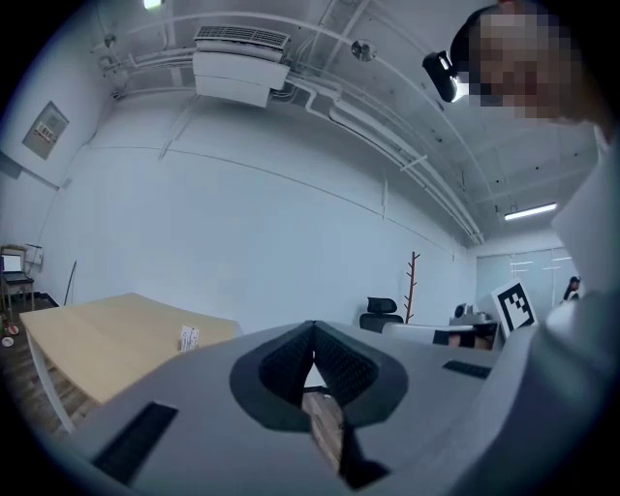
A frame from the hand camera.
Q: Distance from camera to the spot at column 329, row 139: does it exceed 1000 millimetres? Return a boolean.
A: True
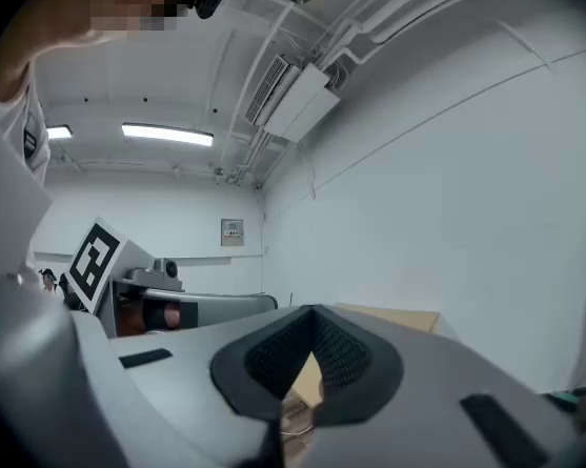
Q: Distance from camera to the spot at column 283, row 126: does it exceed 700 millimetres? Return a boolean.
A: True
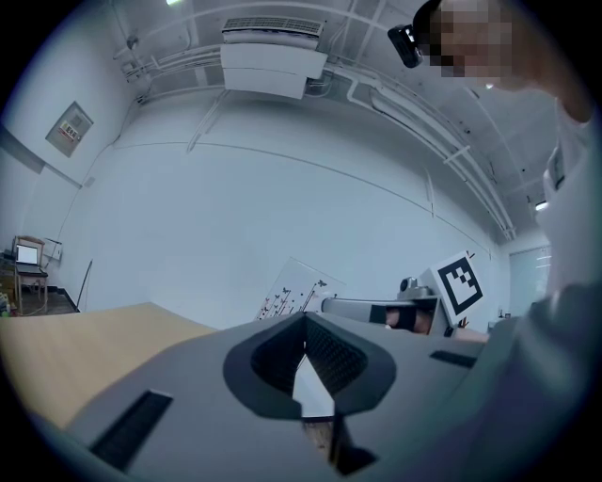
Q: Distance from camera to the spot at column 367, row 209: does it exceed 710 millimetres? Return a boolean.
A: True
